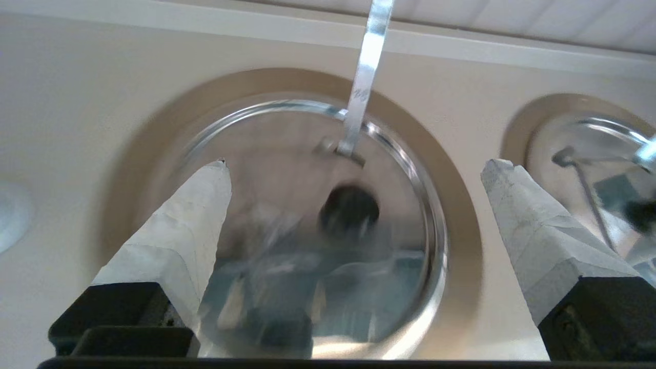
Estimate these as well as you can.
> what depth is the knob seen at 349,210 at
11.3 in.
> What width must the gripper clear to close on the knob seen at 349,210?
1.8 in.
